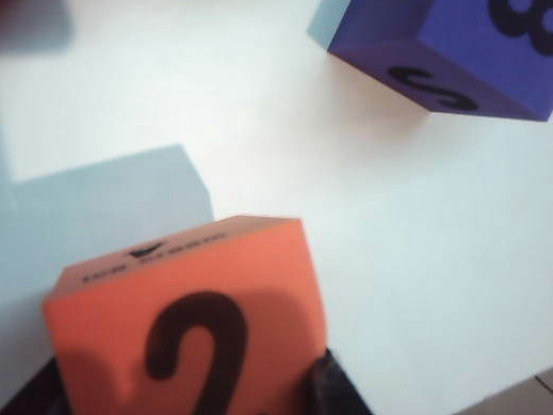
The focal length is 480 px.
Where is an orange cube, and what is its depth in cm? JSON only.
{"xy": [200, 321], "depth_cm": 8.7}
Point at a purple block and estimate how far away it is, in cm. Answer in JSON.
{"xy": [461, 15], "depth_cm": 12.4}
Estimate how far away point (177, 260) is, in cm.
8.7
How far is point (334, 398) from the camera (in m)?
0.079
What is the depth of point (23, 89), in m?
0.142
